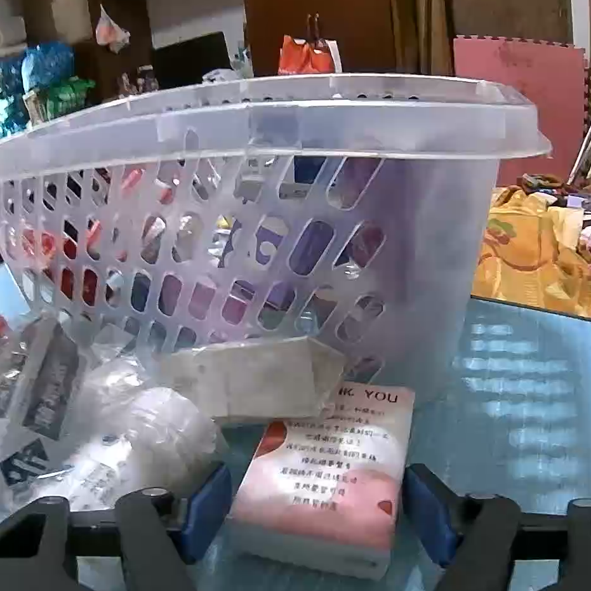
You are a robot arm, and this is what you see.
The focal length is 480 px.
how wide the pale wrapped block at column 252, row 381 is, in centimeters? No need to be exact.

Best guess: 3 cm.

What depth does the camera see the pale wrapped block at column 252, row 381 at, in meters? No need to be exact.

Looks like 0.16 m.

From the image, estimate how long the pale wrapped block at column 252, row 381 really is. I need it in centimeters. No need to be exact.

Best guess, 6 cm.

